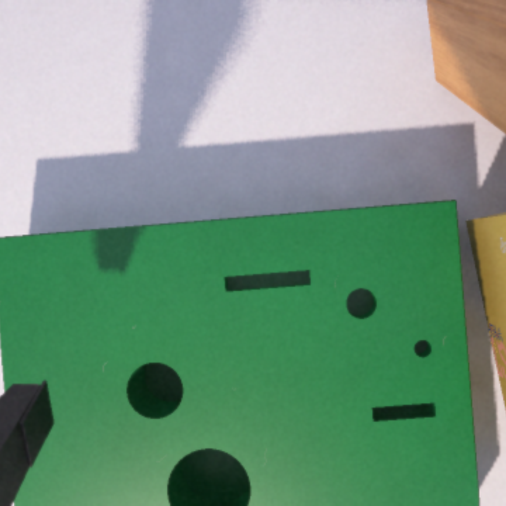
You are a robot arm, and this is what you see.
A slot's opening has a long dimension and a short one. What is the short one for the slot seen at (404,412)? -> Roughly 0.4 cm.
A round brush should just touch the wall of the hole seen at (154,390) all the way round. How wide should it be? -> Roughly 1.7 cm.
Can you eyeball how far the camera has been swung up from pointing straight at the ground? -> Roughly 5°.
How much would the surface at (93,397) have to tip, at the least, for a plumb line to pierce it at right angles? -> Roughly 0°.
